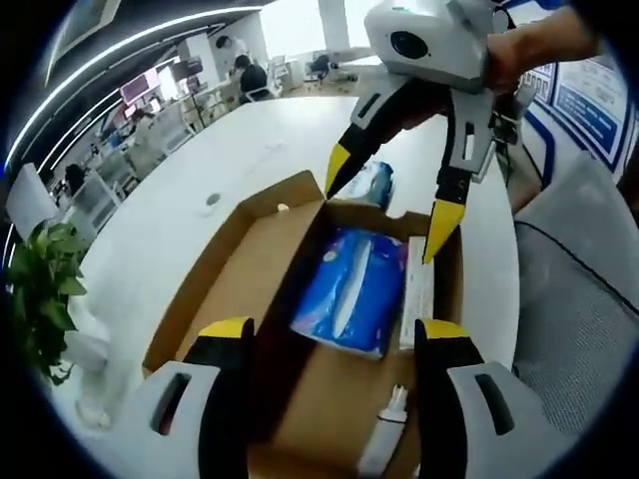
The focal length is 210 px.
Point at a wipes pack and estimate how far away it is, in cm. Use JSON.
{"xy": [349, 299], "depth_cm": 18.9}
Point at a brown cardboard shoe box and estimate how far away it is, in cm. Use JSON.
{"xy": [318, 396], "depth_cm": 17.5}
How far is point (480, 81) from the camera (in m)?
0.077
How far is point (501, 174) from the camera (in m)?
0.358
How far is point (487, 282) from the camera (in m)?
0.225
